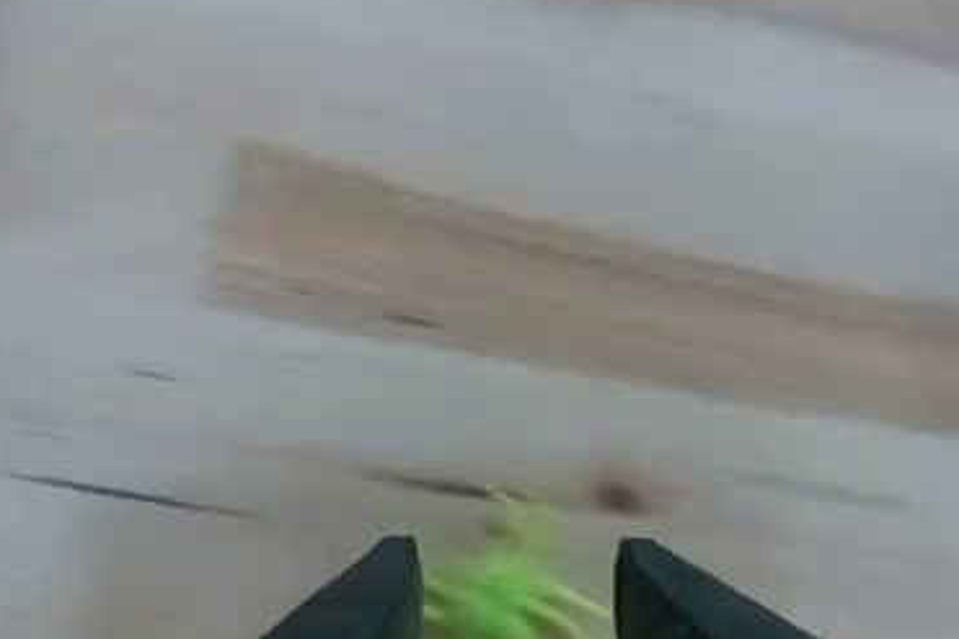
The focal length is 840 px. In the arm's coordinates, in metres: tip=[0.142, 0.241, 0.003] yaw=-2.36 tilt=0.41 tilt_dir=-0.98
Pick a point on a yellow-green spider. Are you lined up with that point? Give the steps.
Yellow-green spider: pixel (507, 609)
Where the gripper would land: (509, 569)
Gap right in the picture ≈ 0.000 m
Gap up in the picture ≈ -0.006 m
Picture right, in the arm's axes = (cos(yaw), sin(yaw)) = (cos(-2.36), sin(-2.36)) = (-0.710, -0.704)
Picture up, in the arm's axes = (-sin(yaw), cos(yaw)) = (0.704, -0.710)
Move = gap right × picture right + gap up × picture up = 0.000 × (-0.710, -0.704) + (-0.006) × (0.704, -0.710) = (-0.004, 0.004) m
Target = tip + move = (0.142, 0.241) + (-0.004, 0.004) = (0.138, 0.245) m
Distance to move = √((-0.004)² + 0.004²) = 0.006 m
Lined up (within 0.02 m)? 0.006 < 0.02, so yes
